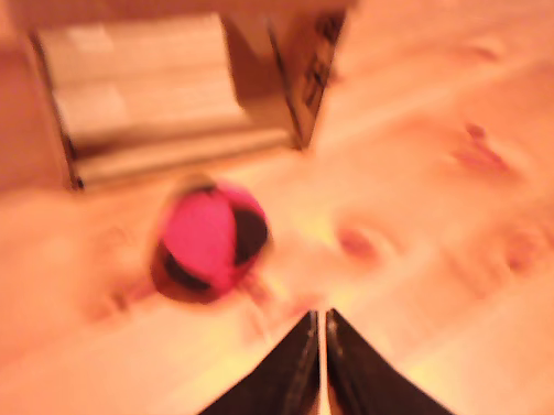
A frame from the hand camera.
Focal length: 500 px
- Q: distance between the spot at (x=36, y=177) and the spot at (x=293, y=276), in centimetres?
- Somewhere around 15.5 centimetres.
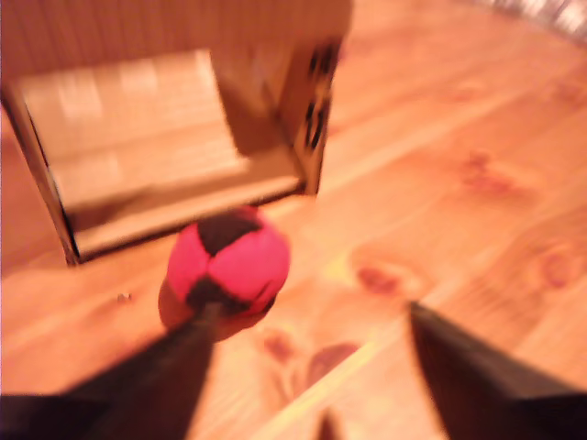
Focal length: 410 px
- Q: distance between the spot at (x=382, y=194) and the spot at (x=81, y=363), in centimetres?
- Somewhere around 19.7 centimetres.
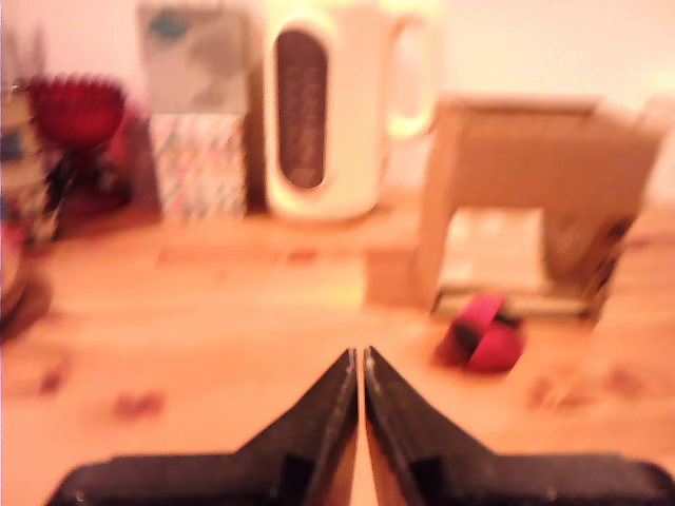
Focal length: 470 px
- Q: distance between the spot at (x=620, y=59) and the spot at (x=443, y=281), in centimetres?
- Somewhere around 50.2 centimetres.
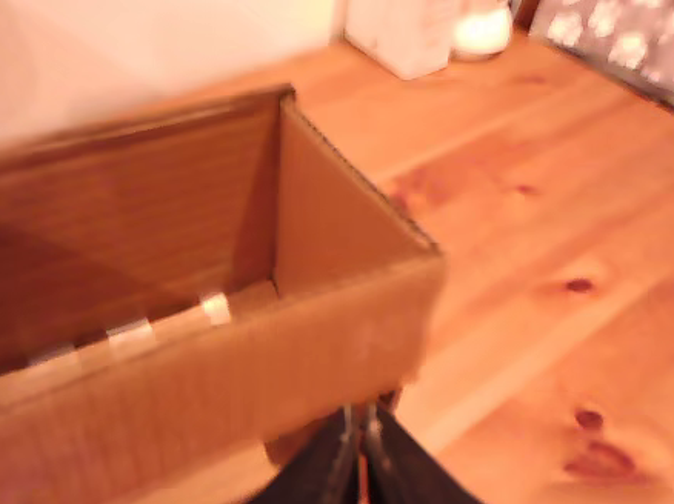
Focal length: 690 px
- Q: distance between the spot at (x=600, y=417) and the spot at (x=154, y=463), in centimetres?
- Somewhere around 27.2 centimetres.
